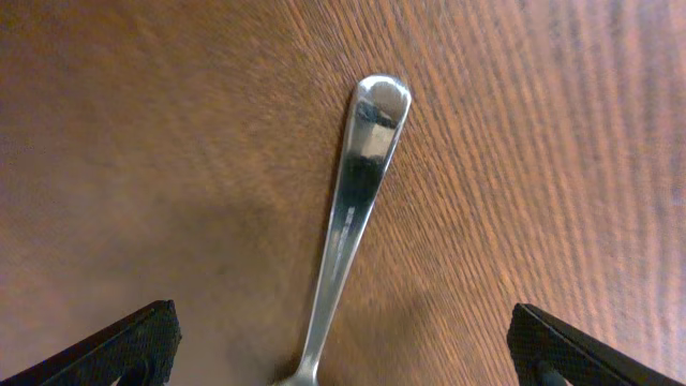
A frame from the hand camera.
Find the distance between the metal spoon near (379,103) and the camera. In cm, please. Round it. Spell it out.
Twelve centimetres

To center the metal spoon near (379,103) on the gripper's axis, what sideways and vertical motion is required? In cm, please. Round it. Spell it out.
One centimetre right, then five centimetres up

